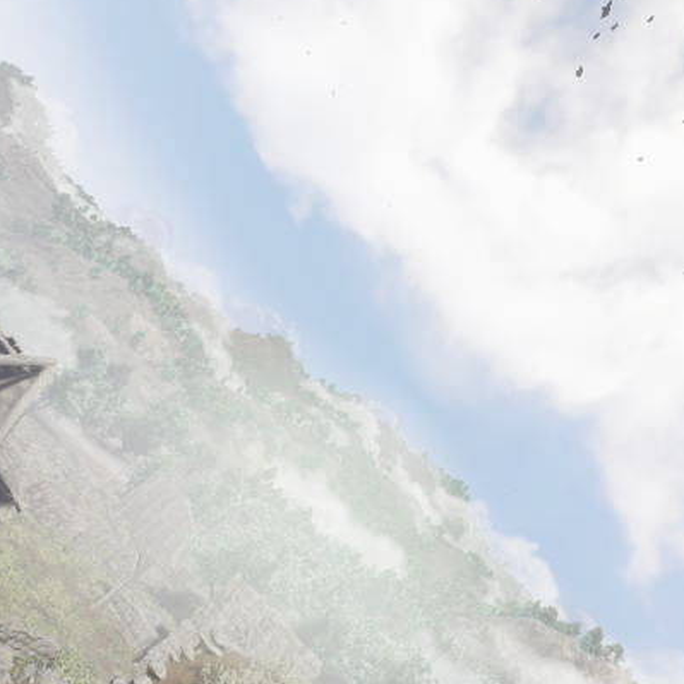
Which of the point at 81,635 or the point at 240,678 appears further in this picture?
the point at 81,635

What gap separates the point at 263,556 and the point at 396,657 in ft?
67.5

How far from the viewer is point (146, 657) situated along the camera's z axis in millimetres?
25373

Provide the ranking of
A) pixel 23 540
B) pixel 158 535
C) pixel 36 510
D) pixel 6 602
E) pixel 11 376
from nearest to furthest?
pixel 6 602
pixel 11 376
pixel 23 540
pixel 36 510
pixel 158 535

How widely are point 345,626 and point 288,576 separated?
1447 centimetres

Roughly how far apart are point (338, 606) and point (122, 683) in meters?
48.5

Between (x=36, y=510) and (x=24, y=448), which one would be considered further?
(x=24, y=448)

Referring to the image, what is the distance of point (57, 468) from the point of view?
52.5m

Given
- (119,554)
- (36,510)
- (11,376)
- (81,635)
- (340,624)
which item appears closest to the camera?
(81,635)

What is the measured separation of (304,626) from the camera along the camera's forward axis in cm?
5182

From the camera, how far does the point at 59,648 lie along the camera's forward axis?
46.5ft

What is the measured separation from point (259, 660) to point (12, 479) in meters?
15.4

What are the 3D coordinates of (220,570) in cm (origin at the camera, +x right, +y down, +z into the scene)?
(-859, 1683, 4001)

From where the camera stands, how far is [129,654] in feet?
86.1

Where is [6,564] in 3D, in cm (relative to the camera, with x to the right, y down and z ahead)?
(-1352, 935, 2391)

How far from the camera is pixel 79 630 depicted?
23.0 m

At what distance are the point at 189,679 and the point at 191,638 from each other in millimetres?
19093

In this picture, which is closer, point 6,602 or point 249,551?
point 6,602

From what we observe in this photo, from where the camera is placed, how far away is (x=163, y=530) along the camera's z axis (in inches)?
2200

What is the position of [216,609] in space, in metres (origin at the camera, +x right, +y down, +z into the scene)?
(-5.86, 13.01, 26.27)

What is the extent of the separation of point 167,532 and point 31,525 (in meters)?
25.8

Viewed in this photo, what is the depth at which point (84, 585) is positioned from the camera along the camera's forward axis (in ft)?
95.7

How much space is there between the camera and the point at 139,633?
91.4 ft
